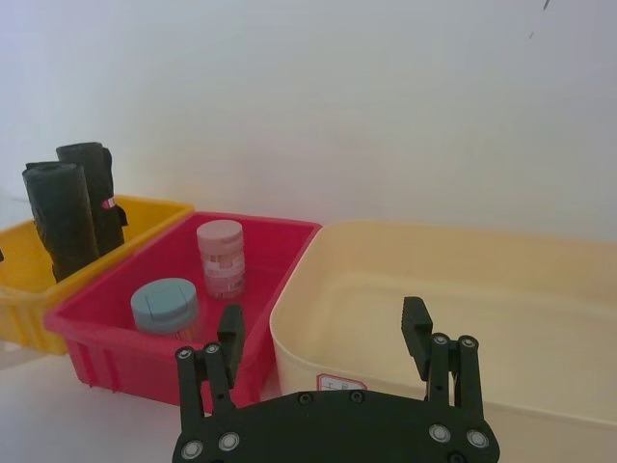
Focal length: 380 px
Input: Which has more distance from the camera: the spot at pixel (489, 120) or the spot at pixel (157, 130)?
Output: The spot at pixel (157, 130).
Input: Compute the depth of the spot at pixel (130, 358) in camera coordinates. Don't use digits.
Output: Twenty-nine centimetres.
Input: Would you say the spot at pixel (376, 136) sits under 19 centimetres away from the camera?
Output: No.
